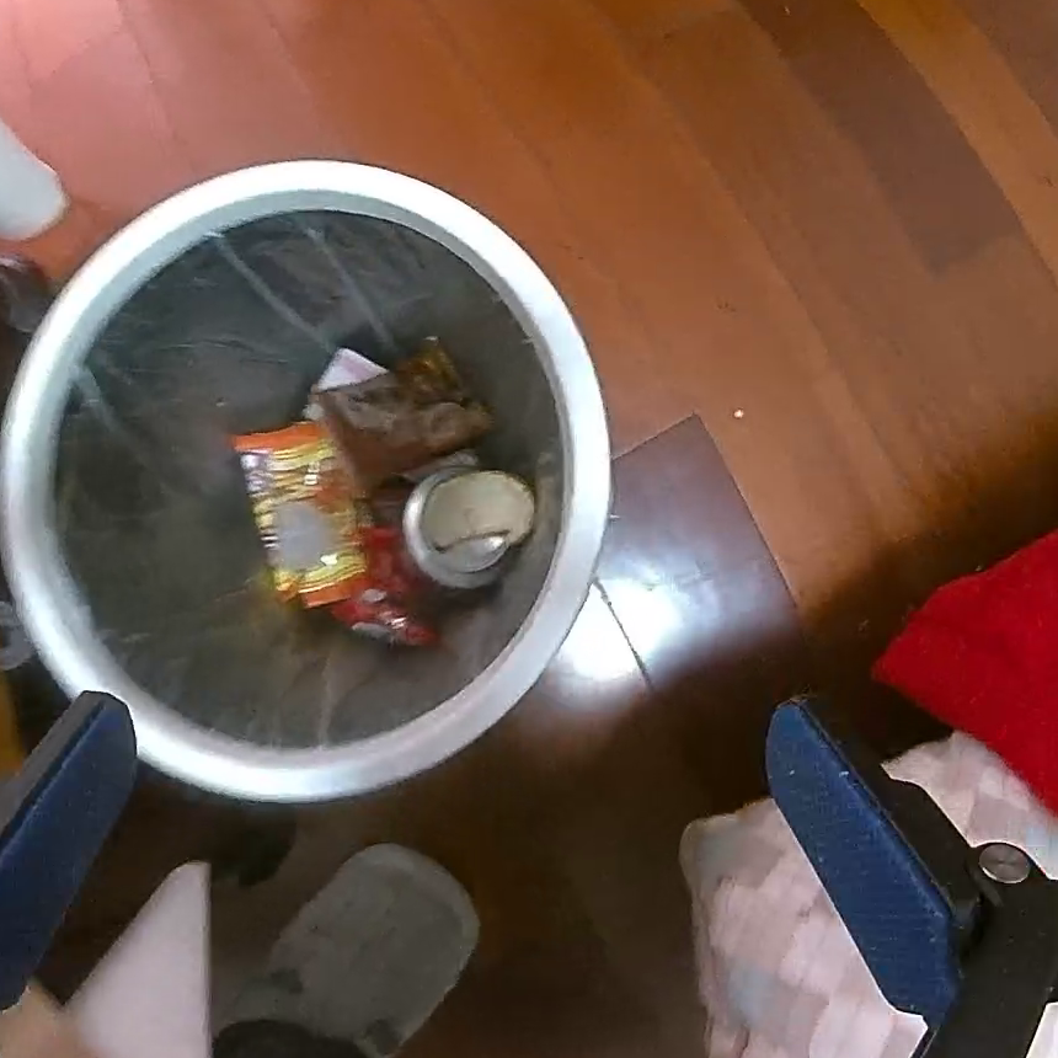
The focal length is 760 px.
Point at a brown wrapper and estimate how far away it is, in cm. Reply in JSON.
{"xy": [407, 417], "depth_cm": 42.8}
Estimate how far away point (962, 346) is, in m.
0.50
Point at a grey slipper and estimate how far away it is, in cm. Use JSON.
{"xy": [370, 928], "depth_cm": 46.8}
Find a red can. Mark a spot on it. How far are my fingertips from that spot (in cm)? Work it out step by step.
Where the fingertips would meet: at (457, 691), depth ~ 12.9 cm
Red can: at (457, 540), depth ~ 38.3 cm
Ahead = object depth - fingertip depth = 38.3 - 12.9 = 25.4 cm
Right of the fingertips ~ 0.2 cm
Down from the fingertips ~ -0.7 cm
Straight-line distance = sqrt(ahead**2 + right**2 + down**2) = sqrt(25.4**2 + 0.2**2 + (-0.7)**2) = 25.4 cm
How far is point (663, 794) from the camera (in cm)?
50.8
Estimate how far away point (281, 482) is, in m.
0.46
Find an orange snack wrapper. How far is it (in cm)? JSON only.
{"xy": [309, 528], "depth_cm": 45.5}
